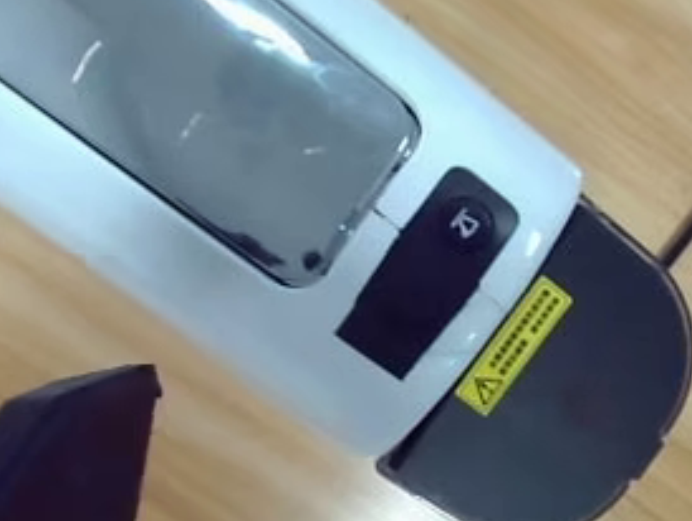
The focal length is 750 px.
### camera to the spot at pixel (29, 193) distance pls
19.5 cm

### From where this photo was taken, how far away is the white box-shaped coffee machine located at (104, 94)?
17.9 cm

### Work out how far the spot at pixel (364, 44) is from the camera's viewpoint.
18.6 cm

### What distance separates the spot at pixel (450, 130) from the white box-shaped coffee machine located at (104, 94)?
7.6 cm

